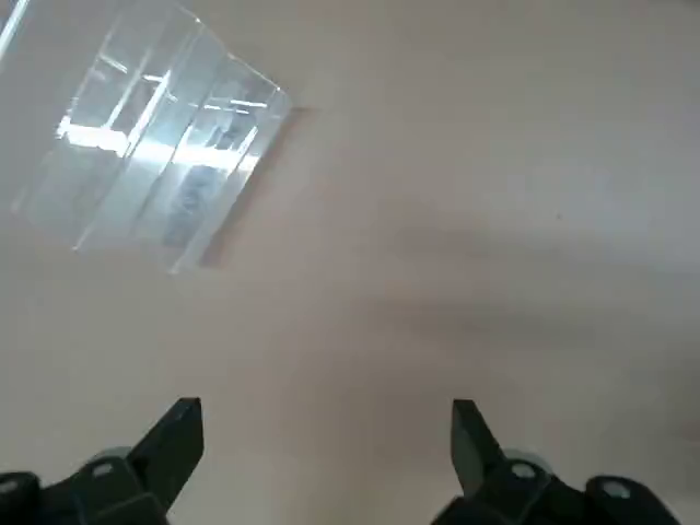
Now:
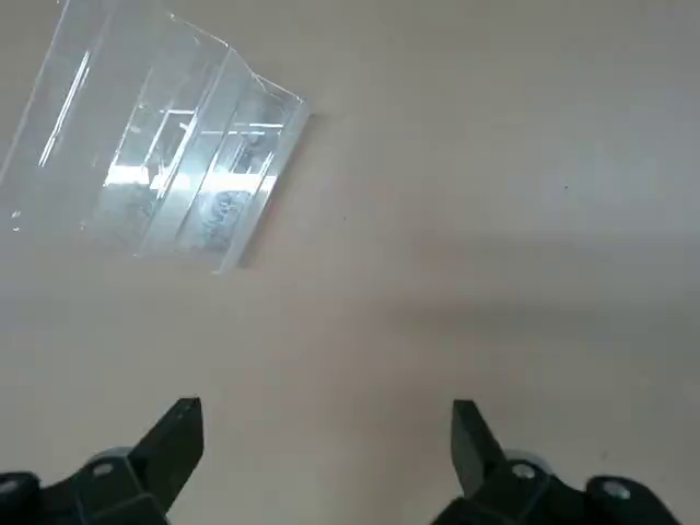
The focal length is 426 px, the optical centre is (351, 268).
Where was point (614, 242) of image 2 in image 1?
[603, 277]
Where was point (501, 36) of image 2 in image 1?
[509, 43]
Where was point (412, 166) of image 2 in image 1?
[399, 175]
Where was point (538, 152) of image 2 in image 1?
[535, 173]
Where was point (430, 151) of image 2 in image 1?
[419, 160]
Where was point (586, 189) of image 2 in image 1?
[581, 218]
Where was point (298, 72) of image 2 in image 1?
[283, 58]
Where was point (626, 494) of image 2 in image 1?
on the gripper
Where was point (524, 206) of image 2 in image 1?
[514, 229]
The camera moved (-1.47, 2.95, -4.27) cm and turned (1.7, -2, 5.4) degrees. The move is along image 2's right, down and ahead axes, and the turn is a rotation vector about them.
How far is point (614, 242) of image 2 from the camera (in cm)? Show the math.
Same point in image 1: (603, 277)
Lens distortion: small
With the camera's turn undone = (603, 277) rotated by (-1.7, 2, -5.4) degrees = (624, 265)
Disparity in y = 265 - 242 = 23 px
Pixels from centre = 265 - 268 = -3 px
Depth = (focal length * move down - pixels from centre * move ahead) / disparity = (426 * 2.95 - (-3) * (-4.27)) / 23 = (1256.7 - 12.81) / 23 = 1243.89 / 23 = 54.1 cm
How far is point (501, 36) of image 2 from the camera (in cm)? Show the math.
Same point in image 1: (509, 43)
Lens distortion: small
With the camera's turn undone = (509, 43) rotated by (-1.7, 2, -5.4) degrees = (502, 42)
Disparity in y = 42 - 36 = 6 px, too small to triangulate
Depth ≈ 52.2 cm
